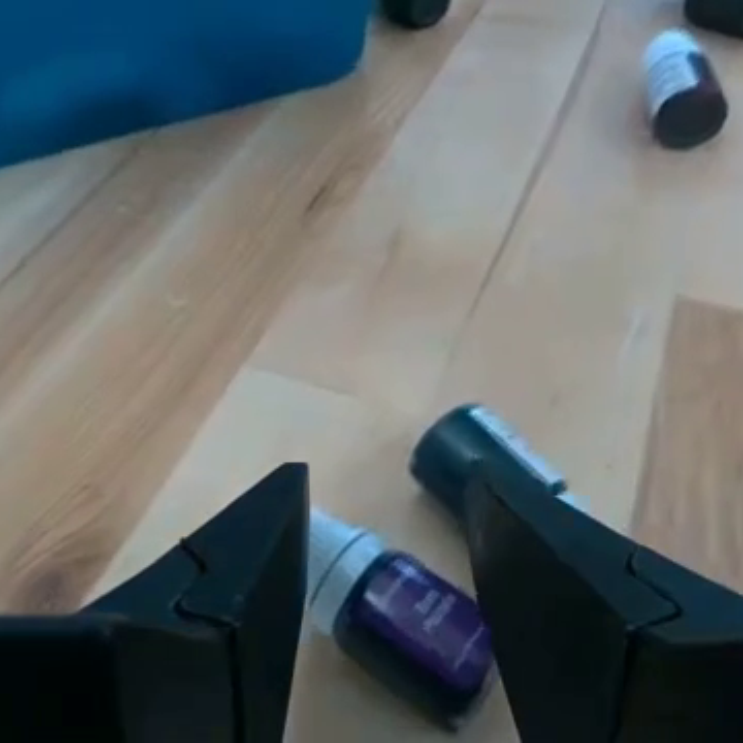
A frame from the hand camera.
The separation between the fingertips and the purple bottle at column 401, row 620 measures 0.8in.
The gap from the gripper tips to the dark bottle at column 471, row 436 is around 0.8in.
The end-effector-frame vertical offset from the gripper line to the small white cap at column 347, row 547 comes out to 0.3in down.
Measured left/right from the fingertips, the small white cap at column 347, row 547 sits 0.3in to the left.
